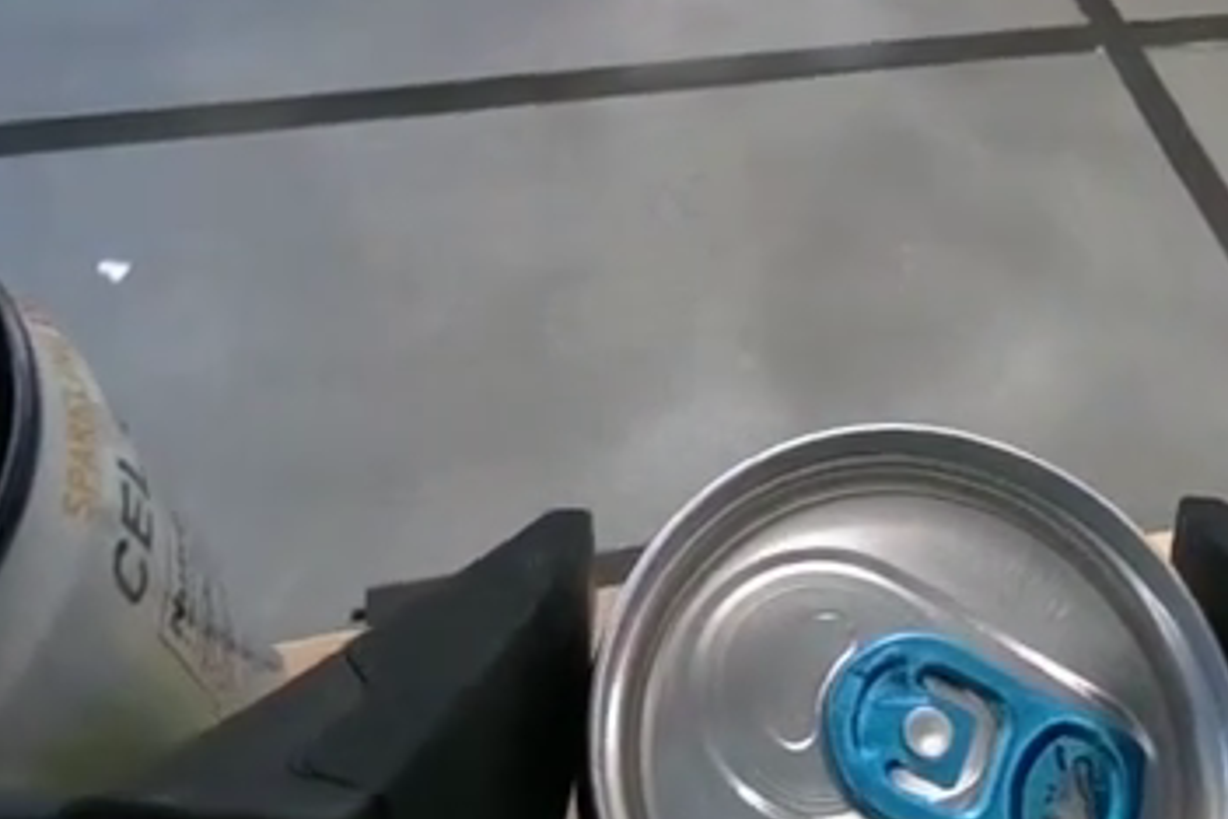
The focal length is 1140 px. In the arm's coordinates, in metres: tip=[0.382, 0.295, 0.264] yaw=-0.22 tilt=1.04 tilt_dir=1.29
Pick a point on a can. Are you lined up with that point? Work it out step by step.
Can: at (918, 729)
Going straight down, the gripper lands at: (871, 567)
Offset right in the picture ≈ 0.001 m
Offset up in the picture ≈ -0.019 m
Picture right, in the arm's axes = (cos(yaw), sin(yaw)) = (cos(-0.22), sin(-0.22)) = (0.976, -0.218)
Picture up, in the arm's axes = (-sin(yaw), cos(yaw)) = (0.218, 0.976)
Move = offset right · picture right + offset up · picture up = 0.001 · (0.976, -0.218) + (-0.019) · (0.218, 0.976) = (-0.003, -0.019) m
Goal = tip + move = (0.382, 0.295) + (-0.003, -0.019) = (0.379, 0.276) m
Length of the move = √((-0.003)² + (-0.019)²) = 0.019 m
Lined up (within 0.02 m)? 0.019 < 0.02, so yes
